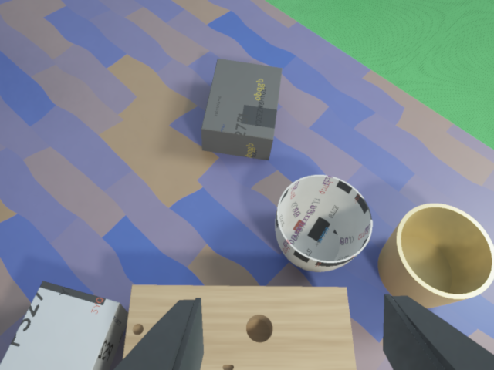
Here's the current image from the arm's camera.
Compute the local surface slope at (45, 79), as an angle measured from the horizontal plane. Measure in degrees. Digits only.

0

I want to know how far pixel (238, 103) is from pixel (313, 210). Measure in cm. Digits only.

15.5

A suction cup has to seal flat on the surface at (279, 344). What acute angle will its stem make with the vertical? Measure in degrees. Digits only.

0

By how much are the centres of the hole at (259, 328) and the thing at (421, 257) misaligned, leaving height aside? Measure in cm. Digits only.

19.7

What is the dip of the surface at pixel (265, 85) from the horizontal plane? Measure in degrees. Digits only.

0

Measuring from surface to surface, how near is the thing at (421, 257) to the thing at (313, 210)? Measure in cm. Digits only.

2.4

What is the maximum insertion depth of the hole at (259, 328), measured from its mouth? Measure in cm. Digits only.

2.0

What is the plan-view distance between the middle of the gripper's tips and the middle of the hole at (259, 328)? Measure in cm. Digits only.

4.3

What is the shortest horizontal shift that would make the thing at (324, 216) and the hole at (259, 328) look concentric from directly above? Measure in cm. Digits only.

12.6

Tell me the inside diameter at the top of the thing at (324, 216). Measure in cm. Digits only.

9.2

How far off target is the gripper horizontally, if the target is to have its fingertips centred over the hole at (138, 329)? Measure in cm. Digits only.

9.5

